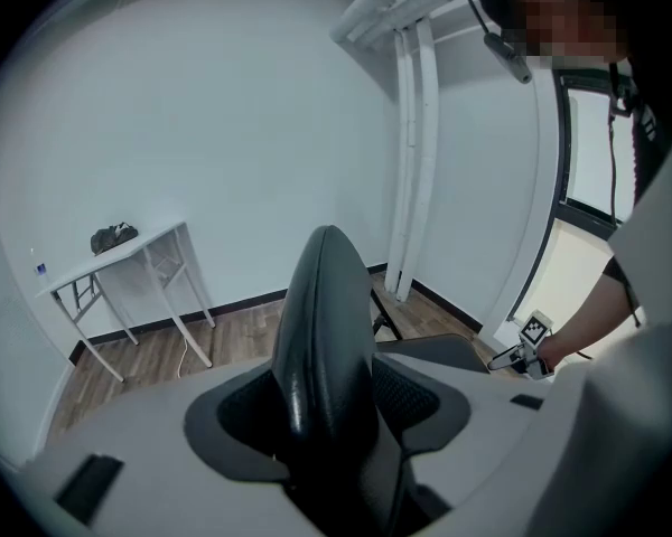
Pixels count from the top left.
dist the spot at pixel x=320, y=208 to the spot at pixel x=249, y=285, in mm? 798
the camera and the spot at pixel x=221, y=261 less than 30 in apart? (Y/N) N
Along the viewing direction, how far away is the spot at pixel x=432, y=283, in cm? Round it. 127
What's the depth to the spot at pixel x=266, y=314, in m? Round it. 1.20
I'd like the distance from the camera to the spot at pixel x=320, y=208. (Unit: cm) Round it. 121
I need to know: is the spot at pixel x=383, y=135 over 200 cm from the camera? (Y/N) N
